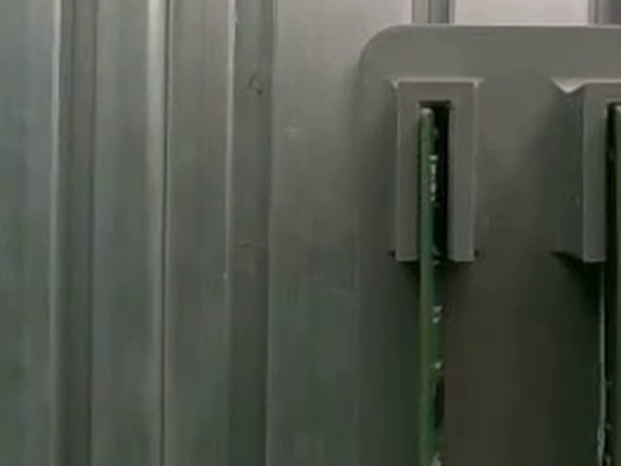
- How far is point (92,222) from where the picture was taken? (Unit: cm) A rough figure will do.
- about 22 cm
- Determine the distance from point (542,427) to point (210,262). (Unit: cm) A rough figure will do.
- about 8 cm
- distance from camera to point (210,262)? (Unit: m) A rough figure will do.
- about 0.21 m
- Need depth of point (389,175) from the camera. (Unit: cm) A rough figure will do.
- about 20 cm
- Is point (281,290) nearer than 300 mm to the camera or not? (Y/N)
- Y
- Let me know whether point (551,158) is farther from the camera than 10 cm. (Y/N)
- Y
